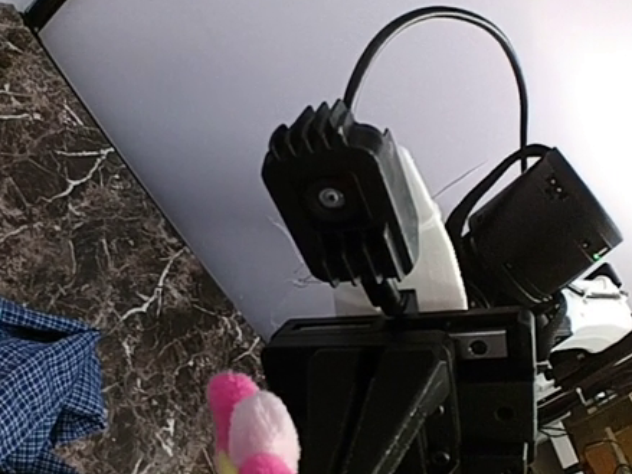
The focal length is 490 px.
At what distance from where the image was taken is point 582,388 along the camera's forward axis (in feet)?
2.360

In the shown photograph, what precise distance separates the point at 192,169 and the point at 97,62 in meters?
0.234

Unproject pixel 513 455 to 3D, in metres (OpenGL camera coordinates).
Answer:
(0.073, -0.078, -0.157)

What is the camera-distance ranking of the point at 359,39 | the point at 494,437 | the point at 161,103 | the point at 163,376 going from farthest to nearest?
the point at 161,103 → the point at 359,39 → the point at 163,376 → the point at 494,437

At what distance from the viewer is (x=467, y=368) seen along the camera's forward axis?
169 millimetres

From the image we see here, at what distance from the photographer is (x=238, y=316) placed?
2.314ft

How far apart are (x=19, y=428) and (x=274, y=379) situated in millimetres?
168

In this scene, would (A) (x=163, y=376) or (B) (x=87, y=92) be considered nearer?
(A) (x=163, y=376)

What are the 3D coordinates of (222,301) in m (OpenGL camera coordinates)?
(-0.133, -0.092, -0.689)

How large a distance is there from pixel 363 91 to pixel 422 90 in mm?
80

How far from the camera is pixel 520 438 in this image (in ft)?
0.534

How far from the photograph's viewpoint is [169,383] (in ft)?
1.658

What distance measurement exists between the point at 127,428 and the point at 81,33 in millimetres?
601

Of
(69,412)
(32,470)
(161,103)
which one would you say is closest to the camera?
(32,470)

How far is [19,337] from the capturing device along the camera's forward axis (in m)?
0.300

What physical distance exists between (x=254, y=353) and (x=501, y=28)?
56.5 cm

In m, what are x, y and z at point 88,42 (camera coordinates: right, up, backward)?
(-0.353, 0.311, -0.682)

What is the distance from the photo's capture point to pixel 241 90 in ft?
2.219

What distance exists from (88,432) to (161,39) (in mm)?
556

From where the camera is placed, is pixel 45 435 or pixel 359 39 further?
pixel 359 39

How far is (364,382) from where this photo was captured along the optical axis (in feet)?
0.510

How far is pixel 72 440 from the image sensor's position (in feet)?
1.183

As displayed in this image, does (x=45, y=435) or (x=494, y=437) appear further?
(x=45, y=435)
